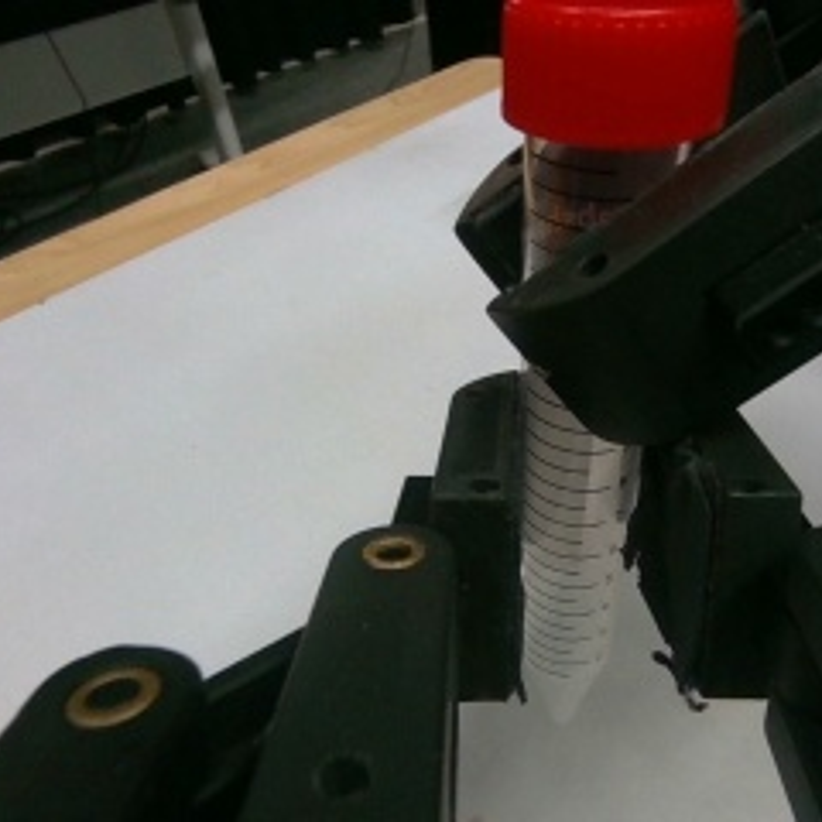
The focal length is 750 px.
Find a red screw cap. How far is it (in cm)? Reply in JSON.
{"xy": [618, 63], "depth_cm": 6.8}
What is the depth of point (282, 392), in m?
0.291
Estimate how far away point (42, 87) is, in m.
1.428
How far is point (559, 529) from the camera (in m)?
0.103
